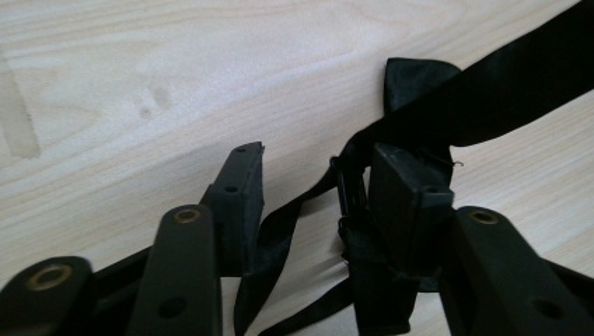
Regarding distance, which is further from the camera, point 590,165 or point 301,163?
point 590,165

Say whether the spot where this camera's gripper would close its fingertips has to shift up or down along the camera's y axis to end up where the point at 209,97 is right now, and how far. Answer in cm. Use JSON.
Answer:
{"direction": "up", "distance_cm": 3.2}

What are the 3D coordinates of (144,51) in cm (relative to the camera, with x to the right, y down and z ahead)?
(-6.4, -4.9, 12.6)

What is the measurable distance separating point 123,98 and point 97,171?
0.101 ft

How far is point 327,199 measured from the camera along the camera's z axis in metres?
0.131

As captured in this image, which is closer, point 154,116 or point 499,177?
point 154,116

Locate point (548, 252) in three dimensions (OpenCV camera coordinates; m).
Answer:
(0.123, 0.041, 0.147)

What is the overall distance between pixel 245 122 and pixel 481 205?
0.117 m

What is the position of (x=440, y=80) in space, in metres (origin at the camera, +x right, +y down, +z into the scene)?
(0.067, -0.041, 0.141)

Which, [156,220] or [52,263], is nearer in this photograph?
[52,263]

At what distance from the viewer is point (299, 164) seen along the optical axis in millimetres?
131

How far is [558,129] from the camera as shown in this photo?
0.159 metres

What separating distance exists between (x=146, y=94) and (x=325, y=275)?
0.344 ft

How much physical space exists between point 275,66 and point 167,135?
0.180 ft

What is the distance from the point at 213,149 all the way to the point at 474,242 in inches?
3.85

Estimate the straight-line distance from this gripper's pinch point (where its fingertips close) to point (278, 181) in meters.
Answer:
0.025

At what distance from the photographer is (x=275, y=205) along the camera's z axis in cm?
12.7

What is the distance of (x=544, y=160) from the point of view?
15.5 centimetres

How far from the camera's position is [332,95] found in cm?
13.9

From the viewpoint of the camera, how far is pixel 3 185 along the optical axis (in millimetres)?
110

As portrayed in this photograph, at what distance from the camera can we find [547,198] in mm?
152

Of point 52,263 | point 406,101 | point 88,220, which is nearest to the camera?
point 52,263

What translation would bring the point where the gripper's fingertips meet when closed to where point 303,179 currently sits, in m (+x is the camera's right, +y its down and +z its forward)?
(-0.007, 0.003, 0.019)

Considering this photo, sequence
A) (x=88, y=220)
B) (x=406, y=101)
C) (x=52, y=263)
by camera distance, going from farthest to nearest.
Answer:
(x=406, y=101) → (x=88, y=220) → (x=52, y=263)

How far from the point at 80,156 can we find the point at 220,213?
0.253ft

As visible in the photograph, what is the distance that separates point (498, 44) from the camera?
16.0 centimetres

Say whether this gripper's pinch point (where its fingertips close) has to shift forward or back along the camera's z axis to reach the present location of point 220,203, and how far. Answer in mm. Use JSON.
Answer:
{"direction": "back", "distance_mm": 35}
